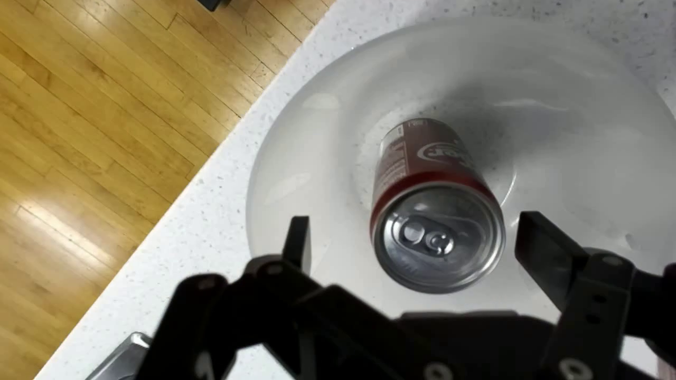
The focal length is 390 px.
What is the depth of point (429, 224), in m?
0.157
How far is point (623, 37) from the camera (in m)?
0.220
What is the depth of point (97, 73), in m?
1.136
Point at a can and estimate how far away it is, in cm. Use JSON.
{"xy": [437, 223], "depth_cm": 15.7}
